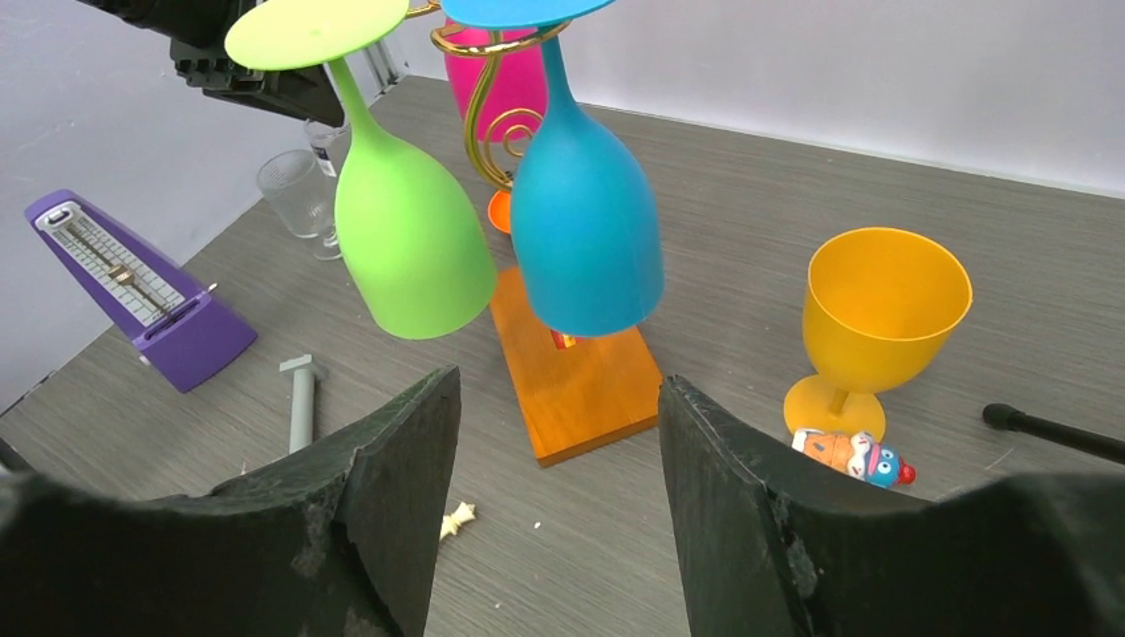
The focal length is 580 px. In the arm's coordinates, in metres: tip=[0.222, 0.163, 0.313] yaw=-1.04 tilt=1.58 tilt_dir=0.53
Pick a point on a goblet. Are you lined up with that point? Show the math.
Goblet: pixel (882, 319)
Where the gripper would land if lowered straight down: (646, 634)
Error right in the picture ≈ 0.180 m
Error up in the picture ≈ 0.162 m
Picture right, in the arm's axes = (cos(yaw), sin(yaw)) = (cos(-1.04), sin(-1.04)) = (0.506, -0.862)
Picture up, in the arm's axes = (-sin(yaw), cos(yaw)) = (0.862, 0.506)
Move = error right * picture right + error up * picture up = 0.180 * (0.506, -0.862) + 0.162 * (0.862, 0.506) = (0.231, -0.073) m
New position = tip + move = (0.222, 0.163) + (0.231, -0.073) = (0.453, 0.090) m
Length of the move = sqrt(0.231^2 + (-0.073)^2) = 0.242 m
Lined up (within 0.02 m)? 0.242 >= 0.02, so no
